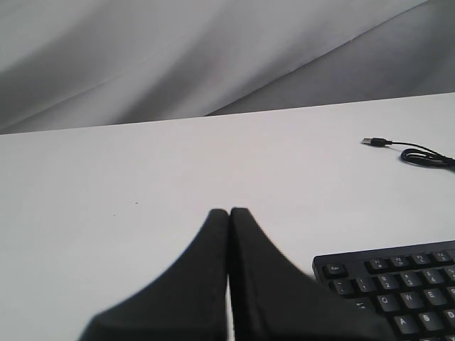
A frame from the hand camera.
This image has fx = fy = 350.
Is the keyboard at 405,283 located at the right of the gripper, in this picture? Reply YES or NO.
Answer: YES
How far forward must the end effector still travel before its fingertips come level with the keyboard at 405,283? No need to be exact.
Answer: Roughly 0.15 m
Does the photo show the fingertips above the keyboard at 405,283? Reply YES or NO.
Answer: YES
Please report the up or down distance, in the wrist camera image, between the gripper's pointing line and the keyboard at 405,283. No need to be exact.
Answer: Down: 0.14 m
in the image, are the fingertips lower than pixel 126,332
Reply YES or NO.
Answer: NO
